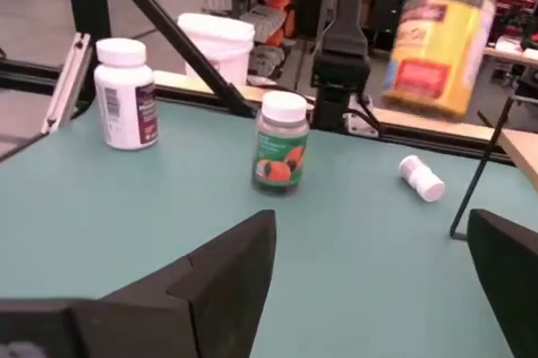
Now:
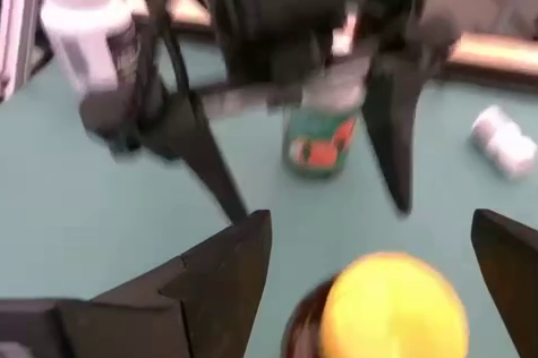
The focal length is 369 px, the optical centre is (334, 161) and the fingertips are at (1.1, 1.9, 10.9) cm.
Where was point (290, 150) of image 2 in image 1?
[256, 170]
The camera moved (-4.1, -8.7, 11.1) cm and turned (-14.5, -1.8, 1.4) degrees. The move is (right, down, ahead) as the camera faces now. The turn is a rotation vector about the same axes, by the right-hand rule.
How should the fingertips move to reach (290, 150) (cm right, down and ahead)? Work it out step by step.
Match in image 1: (256, 170)
Lens distortion: small
Corrected for the turn = (256, 170) rotated by (14.5, 1.8, -1.4) degrees = (265, 77)
Parallax in y = 77 - 150 = -73 px
Pixels from centre = 77 - 161 = -84 px
Depth = (focal length * move down - pixels from centre * move ahead) / parallax = (369 * (-8.7) - (-84) * 11.1) / (-73) = (-3210.3 - (-932.4)) / (-73) = -2277.9 / (-73) = 31.2 cm
Right of the camera = (x - centre x) * depth / focal length = (290 - 334) * 31.2 / 369 = -3.7 cm
Down from the camera = (y - centre y) * depth / focal length = (150 - 161) * 31.2 / 369 = -0.9 cm
Offset = (right, down, depth) - fingertips = (-3.7, -0.9, 31.2) - (1.1, 1.9, 10.9) = (-4.8, -2.8, 20.3) cm
Between the fingers? no
